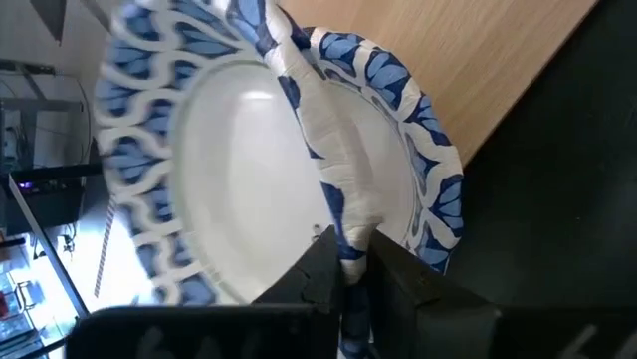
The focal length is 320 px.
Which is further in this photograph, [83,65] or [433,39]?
[83,65]

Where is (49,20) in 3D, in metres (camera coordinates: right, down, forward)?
(-2.269, -1.353, 2.664)

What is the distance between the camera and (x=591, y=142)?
0.598ft

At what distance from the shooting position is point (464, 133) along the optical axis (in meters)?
0.19

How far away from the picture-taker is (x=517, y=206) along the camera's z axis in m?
0.21

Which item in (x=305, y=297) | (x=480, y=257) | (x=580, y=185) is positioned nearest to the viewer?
(x=305, y=297)

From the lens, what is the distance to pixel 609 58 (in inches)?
6.82

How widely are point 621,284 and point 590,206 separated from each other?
0.154 feet

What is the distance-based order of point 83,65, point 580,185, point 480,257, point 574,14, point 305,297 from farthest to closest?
1. point 83,65
2. point 480,257
3. point 580,185
4. point 574,14
5. point 305,297

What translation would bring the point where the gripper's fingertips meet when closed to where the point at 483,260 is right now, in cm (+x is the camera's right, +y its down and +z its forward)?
(10.3, 3.5, 11.4)

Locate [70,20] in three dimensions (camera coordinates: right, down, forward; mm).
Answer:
(-1942, -1255, 2467)

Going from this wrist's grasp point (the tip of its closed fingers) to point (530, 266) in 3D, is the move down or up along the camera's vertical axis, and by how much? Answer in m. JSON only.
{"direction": "down", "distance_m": 0.035}

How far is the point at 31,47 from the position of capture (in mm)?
2930

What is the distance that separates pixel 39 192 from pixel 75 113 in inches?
29.15

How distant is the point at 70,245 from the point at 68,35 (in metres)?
2.03

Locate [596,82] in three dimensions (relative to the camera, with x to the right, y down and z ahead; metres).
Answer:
(0.153, -0.056, 0.178)

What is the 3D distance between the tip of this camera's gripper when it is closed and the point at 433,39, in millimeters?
141

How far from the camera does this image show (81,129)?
2671 millimetres

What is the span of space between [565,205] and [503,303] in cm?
7.8

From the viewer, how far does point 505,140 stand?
20.6cm

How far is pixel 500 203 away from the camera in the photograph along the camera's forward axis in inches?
8.36

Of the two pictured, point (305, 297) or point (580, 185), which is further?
point (580, 185)

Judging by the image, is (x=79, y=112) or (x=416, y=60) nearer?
(x=416, y=60)

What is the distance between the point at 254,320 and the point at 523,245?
0.734 feet

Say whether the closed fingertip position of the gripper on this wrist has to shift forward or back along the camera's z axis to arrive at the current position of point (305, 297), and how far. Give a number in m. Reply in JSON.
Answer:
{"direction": "back", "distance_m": 0.049}

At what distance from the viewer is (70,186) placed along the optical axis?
2853mm

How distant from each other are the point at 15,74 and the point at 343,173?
3770 mm
